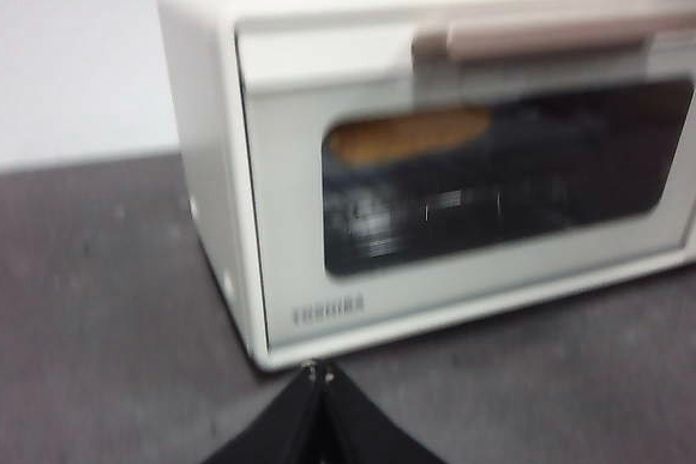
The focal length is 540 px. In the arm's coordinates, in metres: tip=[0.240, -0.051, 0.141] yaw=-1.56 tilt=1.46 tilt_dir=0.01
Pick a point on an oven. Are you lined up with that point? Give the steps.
Oven: at (289, 255)
Where the gripper would land, going straight down: below the picture
Gap right in the picture ≈ -0.016 m
Gap up in the picture ≈ 0.139 m
Picture right, in the arm's axes = (cos(yaw), sin(yaw)) = (cos(-1.56), sin(-1.56)) = (0.011, -1.000)
Picture up, in the arm's axes = (-sin(yaw), cos(yaw)) = (1.000, 0.011)
Move = gap right × picture right + gap up × picture up = -0.016 × (0.011, -1.000) + 0.139 × (1.000, 0.011) = (0.139, 0.018) m
Target = tip + move = (0.240, -0.051) + (0.139, 0.018) = (0.379, -0.033) m
Length of the move = √(0.139² + 0.018²) = 0.140 m
Lined up (within 0.02 m)? 0.140 ≥ 0.02, so no
